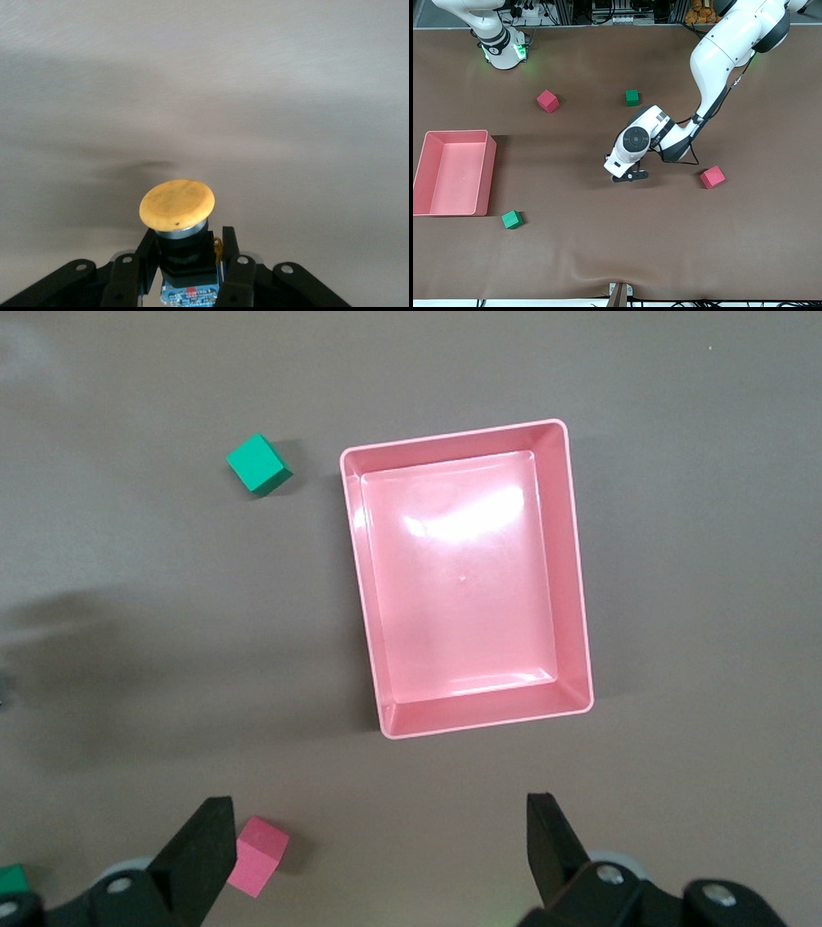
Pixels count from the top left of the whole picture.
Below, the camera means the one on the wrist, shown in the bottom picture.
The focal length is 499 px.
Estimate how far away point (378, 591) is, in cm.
63.5
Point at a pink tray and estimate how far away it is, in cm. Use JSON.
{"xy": [373, 632], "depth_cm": 58.8}
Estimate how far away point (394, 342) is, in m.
0.593
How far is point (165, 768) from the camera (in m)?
0.667
